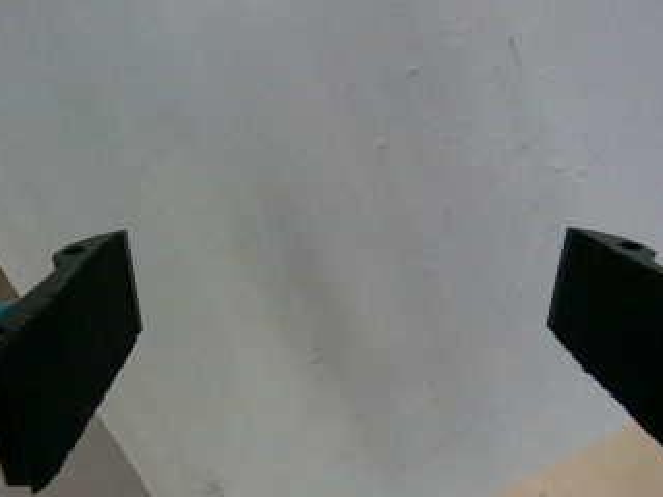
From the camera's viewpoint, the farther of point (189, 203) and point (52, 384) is point (189, 203).
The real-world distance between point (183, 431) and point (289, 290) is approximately 8.0 cm.
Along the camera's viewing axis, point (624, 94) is 20.3 cm out.
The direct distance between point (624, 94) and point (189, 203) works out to 19.3 cm.
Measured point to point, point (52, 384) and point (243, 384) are 13.8 cm apart.
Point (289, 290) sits 19.6 cm from the camera.
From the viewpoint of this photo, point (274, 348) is 19.8 cm away.
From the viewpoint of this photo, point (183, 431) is 19.7 cm away.
